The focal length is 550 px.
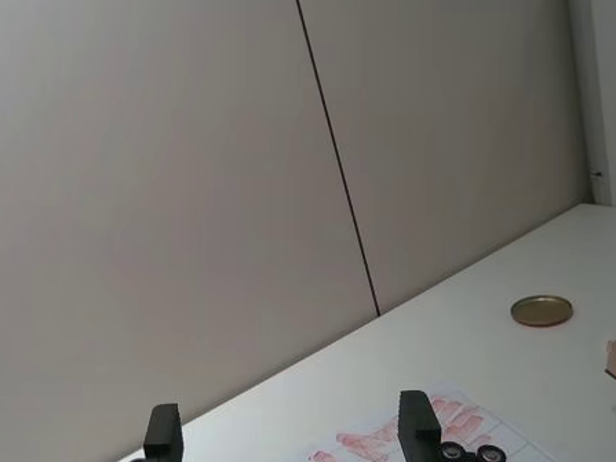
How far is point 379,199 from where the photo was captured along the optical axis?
0.730m

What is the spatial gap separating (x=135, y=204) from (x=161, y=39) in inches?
6.94

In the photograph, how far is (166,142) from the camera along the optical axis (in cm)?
57.6

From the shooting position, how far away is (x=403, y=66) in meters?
0.717

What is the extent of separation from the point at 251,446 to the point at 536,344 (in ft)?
1.068

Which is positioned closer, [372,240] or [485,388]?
[485,388]

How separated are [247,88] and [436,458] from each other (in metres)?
0.516

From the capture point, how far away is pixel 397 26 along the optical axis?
0.704 m

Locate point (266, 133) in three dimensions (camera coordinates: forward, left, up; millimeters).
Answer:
(635, 49, 114)

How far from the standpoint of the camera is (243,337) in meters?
0.657

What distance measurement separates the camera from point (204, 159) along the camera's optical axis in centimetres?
60.1

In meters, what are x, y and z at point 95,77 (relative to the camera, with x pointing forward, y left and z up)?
(0.531, 0.214, 0.154)

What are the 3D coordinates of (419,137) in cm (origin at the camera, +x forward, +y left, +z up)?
(74.8, -14.9, 12.6)

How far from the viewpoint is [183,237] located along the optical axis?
0.602 meters

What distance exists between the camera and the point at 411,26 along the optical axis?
71.5 centimetres

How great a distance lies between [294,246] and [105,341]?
24.8 centimetres

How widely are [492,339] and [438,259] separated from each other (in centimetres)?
18.7

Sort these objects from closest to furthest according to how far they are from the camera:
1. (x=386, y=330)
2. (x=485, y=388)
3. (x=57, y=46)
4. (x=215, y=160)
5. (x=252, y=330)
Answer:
(x=57, y=46) < (x=485, y=388) < (x=215, y=160) < (x=252, y=330) < (x=386, y=330)

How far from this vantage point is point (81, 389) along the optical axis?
22.36 inches

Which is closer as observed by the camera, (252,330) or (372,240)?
(252,330)

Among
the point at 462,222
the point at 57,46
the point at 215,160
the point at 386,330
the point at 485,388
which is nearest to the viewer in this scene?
the point at 57,46

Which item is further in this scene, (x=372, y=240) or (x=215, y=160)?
(x=372, y=240)

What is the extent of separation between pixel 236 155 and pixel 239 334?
0.215 meters
